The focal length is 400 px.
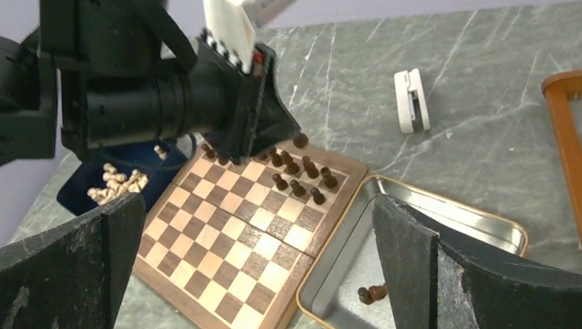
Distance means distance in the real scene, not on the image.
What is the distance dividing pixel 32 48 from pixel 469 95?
530mm

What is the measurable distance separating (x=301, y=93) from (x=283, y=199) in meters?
0.222

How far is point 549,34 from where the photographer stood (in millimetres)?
580

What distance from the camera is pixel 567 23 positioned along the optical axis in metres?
0.580

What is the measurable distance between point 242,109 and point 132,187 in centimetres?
45.8

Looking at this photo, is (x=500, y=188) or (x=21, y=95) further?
(x=500, y=188)

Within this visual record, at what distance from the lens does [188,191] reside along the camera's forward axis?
0.624 metres

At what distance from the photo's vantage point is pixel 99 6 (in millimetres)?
213

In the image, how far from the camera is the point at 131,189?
2.262 ft

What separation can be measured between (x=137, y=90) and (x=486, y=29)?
56.7 centimetres

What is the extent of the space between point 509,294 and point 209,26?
278 mm

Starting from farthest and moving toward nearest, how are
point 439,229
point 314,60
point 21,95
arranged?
point 314,60 > point 21,95 > point 439,229

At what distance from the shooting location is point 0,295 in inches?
2.79

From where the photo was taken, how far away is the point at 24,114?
22.0 centimetres

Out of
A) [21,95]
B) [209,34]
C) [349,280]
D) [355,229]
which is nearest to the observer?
[21,95]

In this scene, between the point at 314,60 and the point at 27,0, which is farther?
the point at 27,0

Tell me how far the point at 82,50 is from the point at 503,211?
459 mm

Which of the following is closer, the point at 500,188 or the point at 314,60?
the point at 500,188

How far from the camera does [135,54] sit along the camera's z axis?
238 mm

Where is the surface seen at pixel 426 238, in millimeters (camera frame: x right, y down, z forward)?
(34, 18, 101)

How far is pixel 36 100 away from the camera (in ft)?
0.762

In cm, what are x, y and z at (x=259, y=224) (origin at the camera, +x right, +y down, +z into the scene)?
(-4.3, 8.1, 54.4)

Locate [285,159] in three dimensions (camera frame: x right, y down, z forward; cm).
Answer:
(-0.8, -0.7, 55.4)
